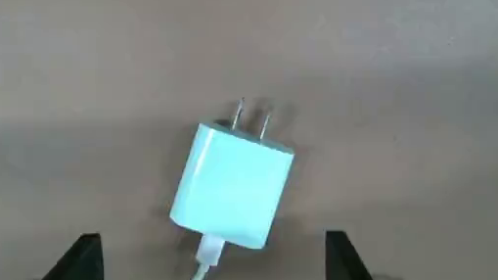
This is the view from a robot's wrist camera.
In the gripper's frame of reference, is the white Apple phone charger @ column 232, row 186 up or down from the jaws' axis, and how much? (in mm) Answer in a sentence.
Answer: In the gripper's frame, the white Apple phone charger @ column 232, row 186 sits relative to its pointing line, up or down, at 21 mm up.
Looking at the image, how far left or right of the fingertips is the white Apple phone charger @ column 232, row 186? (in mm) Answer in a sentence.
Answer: Lining my fingers up with the white Apple phone charger @ column 232, row 186 takes a sideways move of 6 mm to the right.
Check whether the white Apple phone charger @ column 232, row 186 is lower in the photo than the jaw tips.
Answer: No.
